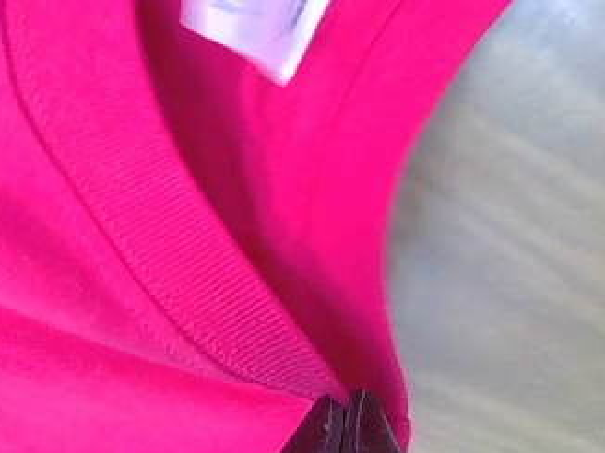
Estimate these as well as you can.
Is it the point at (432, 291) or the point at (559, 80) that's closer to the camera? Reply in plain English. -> The point at (559, 80) is closer.
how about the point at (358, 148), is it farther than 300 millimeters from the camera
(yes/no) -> no
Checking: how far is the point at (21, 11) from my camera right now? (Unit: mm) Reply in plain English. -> Around 137 millimeters.
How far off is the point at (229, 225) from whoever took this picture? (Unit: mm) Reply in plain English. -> It's roughly 154 millimeters from the lens.
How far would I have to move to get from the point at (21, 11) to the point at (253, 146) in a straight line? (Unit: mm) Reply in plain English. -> About 47 millimeters.
